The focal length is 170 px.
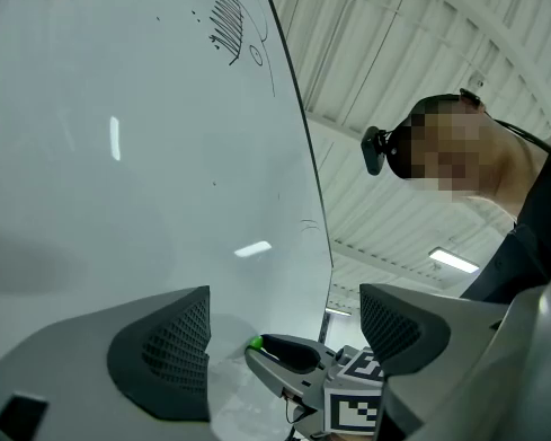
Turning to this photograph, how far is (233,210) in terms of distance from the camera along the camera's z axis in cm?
18.7

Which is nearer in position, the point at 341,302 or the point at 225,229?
the point at 225,229

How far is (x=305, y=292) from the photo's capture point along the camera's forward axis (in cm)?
47.4

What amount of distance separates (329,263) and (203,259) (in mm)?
777

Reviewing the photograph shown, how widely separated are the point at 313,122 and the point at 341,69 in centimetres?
50.0

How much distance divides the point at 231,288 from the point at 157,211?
0.117 meters

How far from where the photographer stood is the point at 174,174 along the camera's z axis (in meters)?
0.120

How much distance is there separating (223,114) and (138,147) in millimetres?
100

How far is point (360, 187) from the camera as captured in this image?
1799mm

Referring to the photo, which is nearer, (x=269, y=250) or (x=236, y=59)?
(x=236, y=59)

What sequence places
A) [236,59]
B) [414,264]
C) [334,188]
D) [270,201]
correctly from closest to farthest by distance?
[236,59]
[270,201]
[334,188]
[414,264]

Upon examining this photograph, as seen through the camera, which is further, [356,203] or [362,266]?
[362,266]

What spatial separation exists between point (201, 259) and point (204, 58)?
0.196m

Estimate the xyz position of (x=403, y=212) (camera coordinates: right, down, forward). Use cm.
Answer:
(162.2, -7.5, 181.8)

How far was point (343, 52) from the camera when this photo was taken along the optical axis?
0.876 metres

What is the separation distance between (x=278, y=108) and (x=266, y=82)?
5.3 cm

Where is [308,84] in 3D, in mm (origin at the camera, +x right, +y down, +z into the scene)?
(257, -1145, 1157)

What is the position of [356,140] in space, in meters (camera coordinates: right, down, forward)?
(0.702, -0.694, 1.284)

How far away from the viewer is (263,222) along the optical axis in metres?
0.245

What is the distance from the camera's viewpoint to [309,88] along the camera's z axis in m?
1.185

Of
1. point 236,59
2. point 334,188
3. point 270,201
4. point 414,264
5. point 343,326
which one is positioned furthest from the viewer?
point 343,326

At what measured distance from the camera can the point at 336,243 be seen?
2.800m

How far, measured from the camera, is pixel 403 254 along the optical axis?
243.8 centimetres
